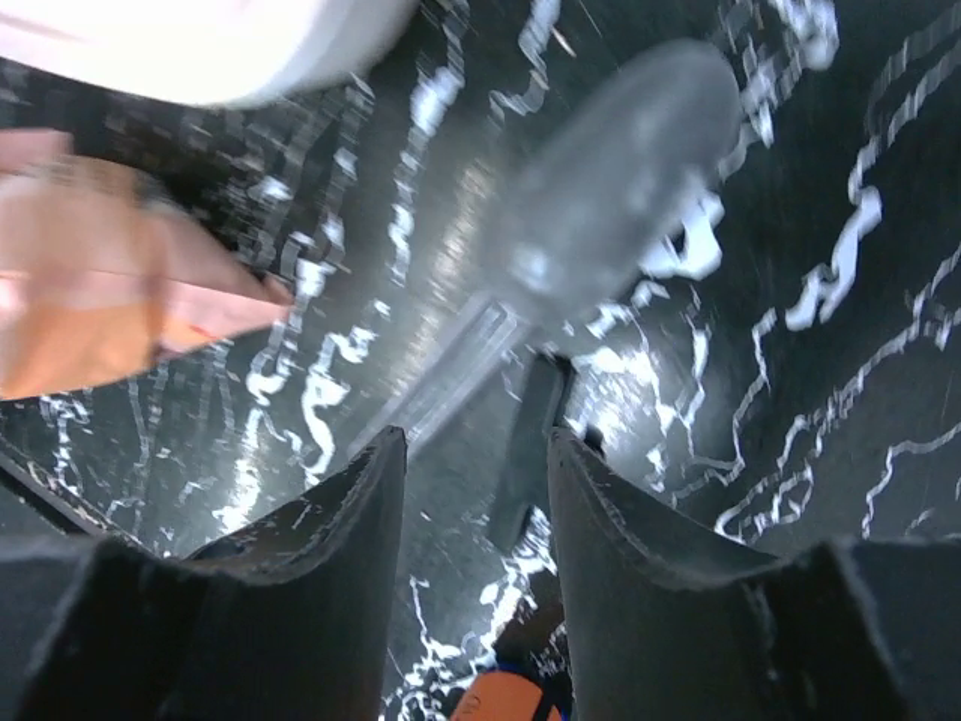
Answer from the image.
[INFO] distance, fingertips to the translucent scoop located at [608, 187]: 121 mm
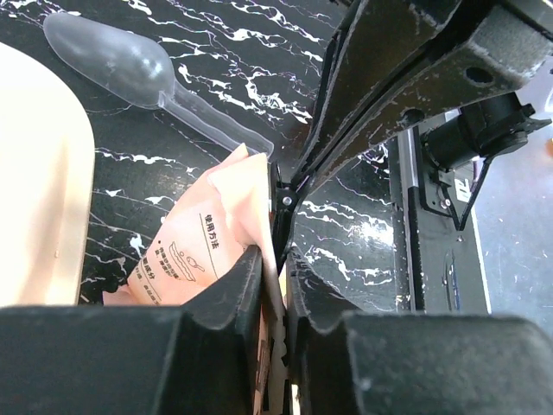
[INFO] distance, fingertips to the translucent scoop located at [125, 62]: 244 mm
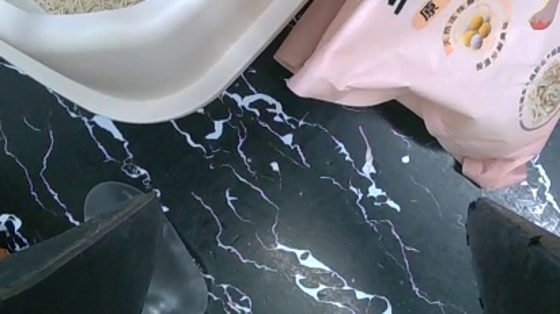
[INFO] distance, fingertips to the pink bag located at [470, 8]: 137 mm
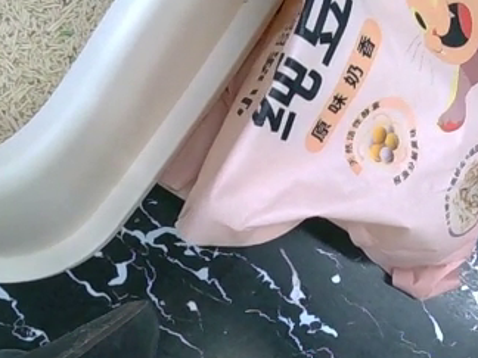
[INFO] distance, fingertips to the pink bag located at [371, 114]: 113 mm
